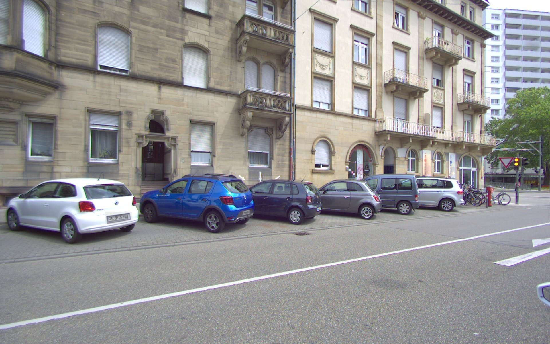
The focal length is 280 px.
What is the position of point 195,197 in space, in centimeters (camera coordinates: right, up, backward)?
(-242, -66, -840)

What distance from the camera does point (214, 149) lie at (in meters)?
14.4

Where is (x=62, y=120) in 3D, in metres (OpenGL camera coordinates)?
(-8.57, 2.07, -11.25)

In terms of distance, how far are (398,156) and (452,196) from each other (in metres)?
8.13

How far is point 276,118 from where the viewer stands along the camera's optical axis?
633 inches

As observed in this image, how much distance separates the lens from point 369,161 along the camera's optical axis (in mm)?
20788

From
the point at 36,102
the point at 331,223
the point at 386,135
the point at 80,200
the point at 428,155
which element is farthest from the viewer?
the point at 428,155

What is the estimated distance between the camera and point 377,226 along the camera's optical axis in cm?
954

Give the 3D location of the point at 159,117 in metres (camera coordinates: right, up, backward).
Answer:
(-5.54, 2.56, -13.27)

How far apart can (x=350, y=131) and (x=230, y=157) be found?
29.4 ft

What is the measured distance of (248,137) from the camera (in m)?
15.7

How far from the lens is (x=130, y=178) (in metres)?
12.5

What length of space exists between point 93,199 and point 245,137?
30.3ft

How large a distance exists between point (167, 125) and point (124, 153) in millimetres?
2248

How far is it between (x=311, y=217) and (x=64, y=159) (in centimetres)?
1007

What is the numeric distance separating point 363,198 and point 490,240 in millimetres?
4591

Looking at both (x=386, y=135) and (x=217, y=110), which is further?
(x=386, y=135)

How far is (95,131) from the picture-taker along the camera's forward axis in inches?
490

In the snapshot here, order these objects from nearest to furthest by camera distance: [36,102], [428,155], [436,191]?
[36,102] → [436,191] → [428,155]

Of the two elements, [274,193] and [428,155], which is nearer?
[274,193]

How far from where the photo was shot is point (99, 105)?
39.0 ft

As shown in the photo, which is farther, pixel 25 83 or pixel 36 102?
pixel 36 102

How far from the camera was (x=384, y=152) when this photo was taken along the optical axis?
22.4m
